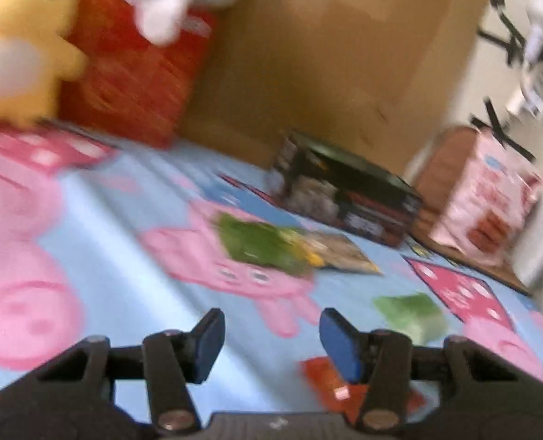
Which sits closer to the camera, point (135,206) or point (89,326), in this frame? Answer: Point (89,326).
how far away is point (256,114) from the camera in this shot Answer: 0.544 m.
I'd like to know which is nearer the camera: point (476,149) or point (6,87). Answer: Point (6,87).
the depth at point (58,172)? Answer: 0.277 m.
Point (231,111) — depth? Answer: 0.538 m.
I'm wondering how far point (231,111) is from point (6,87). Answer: 0.348 m.
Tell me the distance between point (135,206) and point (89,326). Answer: 0.142 m.
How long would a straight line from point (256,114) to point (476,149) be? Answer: 0.393 m.
